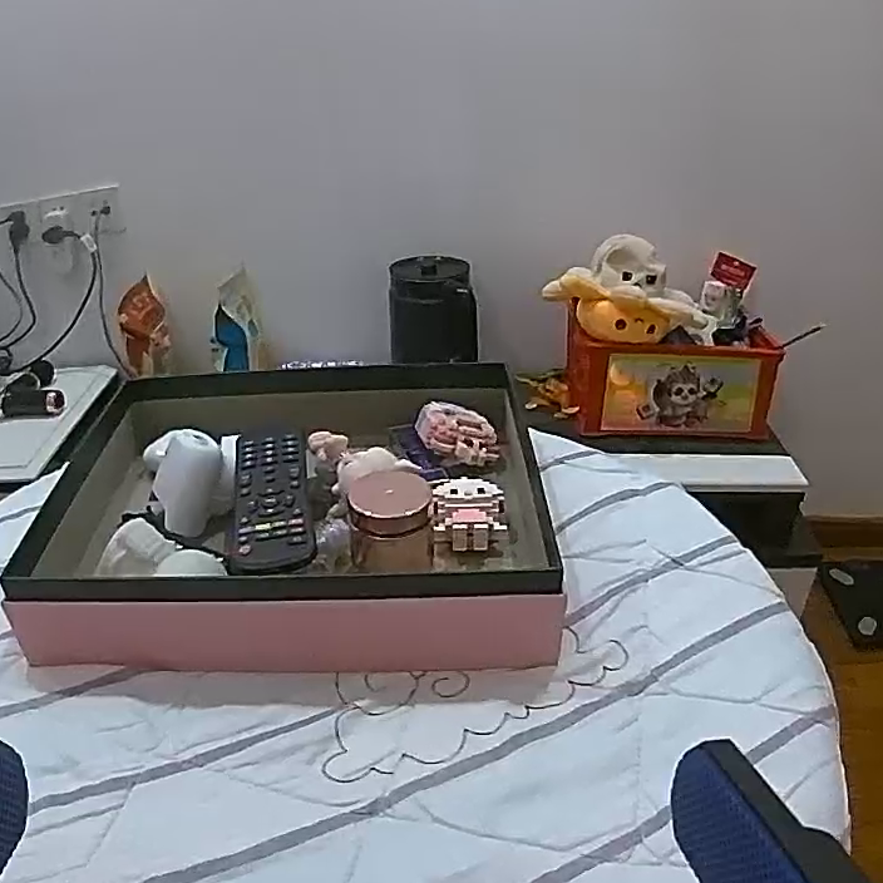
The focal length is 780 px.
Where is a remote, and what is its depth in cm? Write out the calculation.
Location: (269, 501)
Edges: (233, 503), (311, 503)
Span in pixels = 311 - 233 = 78 px
Physical span ~ 4.4 cm
Distance = focal length * physical span / span in pixels = 780 * 4.4 / 78 = 44.0 cm
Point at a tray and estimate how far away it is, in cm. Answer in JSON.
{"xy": [285, 635], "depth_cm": 36.7}
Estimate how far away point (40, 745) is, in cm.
34.5
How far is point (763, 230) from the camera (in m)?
1.137
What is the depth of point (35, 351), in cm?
140.1
